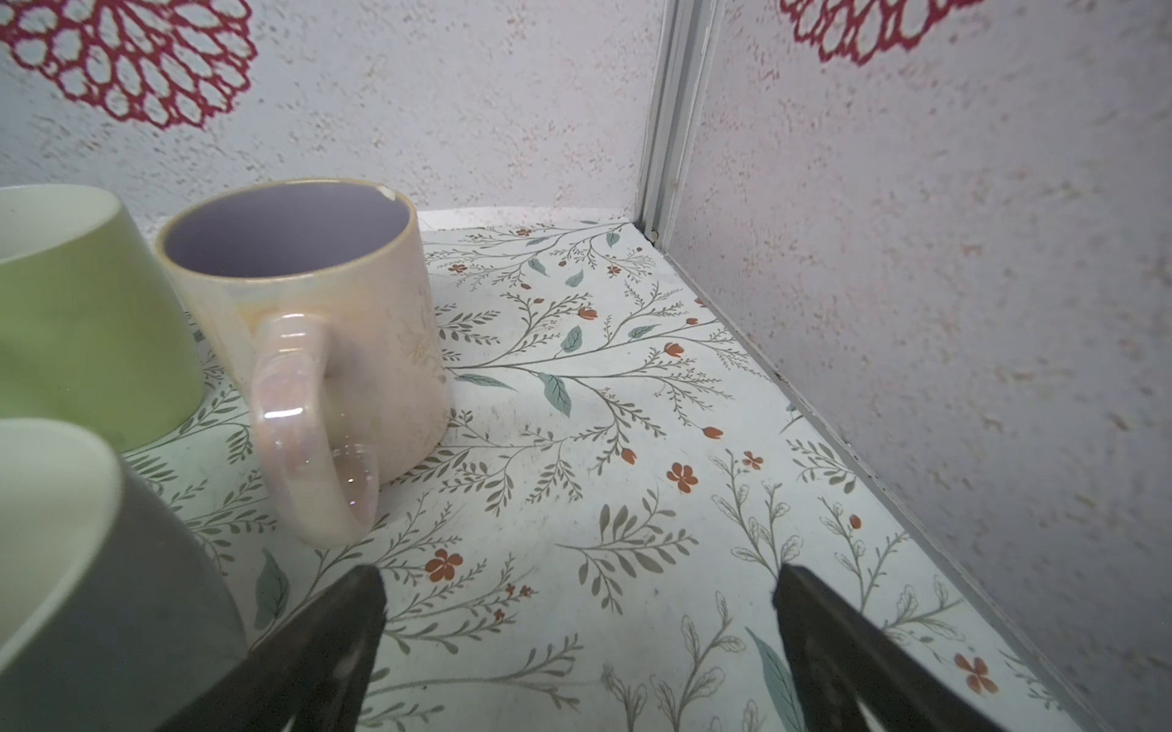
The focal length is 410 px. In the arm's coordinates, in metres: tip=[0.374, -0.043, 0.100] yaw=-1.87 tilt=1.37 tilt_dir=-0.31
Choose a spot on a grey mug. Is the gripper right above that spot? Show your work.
Grey mug: pixel (127, 601)
Where the gripper would land: (571, 712)
Gap right in the image ≈ -0.102 m
Gap up in the image ≈ -0.003 m
Image right, in the arm's axes = (cos(yaw), sin(yaw)) = (cos(-1.87), sin(-1.87)) = (-0.295, -0.956)
Image up, in the arm's axes = (-sin(yaw), cos(yaw)) = (0.956, -0.295)
Move = gap right · image right + gap up · image up = -0.102 · (-0.295, -0.956) + (-0.003) · (0.956, -0.295) = (0.027, 0.098) m
Goal = tip + move = (0.374, -0.043) + (0.027, 0.098) = (0.401, 0.055) m
Distance to move = √(0.027² + 0.098²) = 0.102 m
Lined up (within 0.02 m)? 0.102 ≥ 0.02, so no
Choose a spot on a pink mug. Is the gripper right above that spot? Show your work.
Pink mug: pixel (354, 316)
Where the gripper would land: (571, 712)
Gap right in the image ≈ -0.082 m
Gap up in the image ≈ 0.080 m
Image right, in the arm's axes = (cos(yaw), sin(yaw)) = (cos(-1.87), sin(-1.87)) = (-0.295, -0.956)
Image up, in the arm's axes = (-sin(yaw), cos(yaw)) = (0.956, -0.295)
Move = gap right · image right + gap up · image up = -0.082 · (-0.295, -0.956) + 0.080 · (0.956, -0.295) = (0.101, 0.055) m
Goal = tip + move = (0.374, -0.043) + (0.101, 0.055) = (0.475, 0.012) m
Distance to move = √(0.101² + 0.055²) = 0.115 m
Lined up (within 0.02 m)? 0.115 ≥ 0.02, so no
